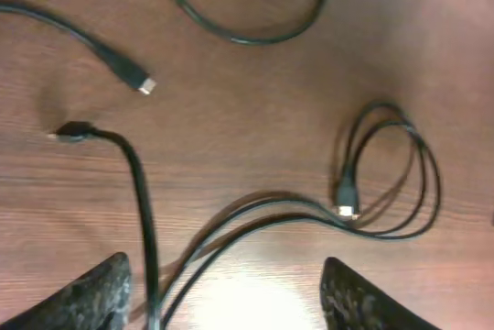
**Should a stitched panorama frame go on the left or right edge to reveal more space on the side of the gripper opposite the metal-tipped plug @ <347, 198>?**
left

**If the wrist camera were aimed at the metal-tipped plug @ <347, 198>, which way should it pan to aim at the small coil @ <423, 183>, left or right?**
right

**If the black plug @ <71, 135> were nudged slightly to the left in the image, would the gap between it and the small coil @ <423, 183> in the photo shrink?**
no

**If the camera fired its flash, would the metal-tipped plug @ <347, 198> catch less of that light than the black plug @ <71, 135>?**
yes

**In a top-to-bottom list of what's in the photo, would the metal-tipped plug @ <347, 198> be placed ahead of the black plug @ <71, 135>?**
no

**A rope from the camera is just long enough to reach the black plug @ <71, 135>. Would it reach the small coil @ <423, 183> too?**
no

